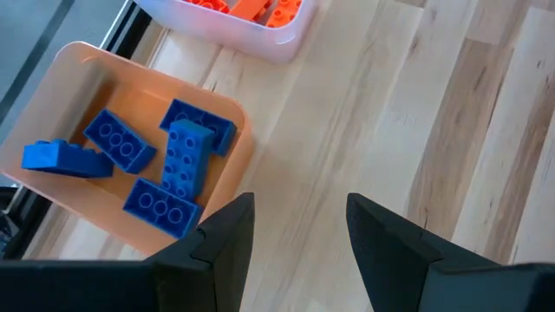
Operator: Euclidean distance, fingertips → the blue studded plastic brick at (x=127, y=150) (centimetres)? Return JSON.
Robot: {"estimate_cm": 22.1}
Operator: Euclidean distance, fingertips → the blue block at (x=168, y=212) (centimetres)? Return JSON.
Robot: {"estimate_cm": 17.9}
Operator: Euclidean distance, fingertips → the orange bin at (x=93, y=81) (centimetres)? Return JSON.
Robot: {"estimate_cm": 27.8}
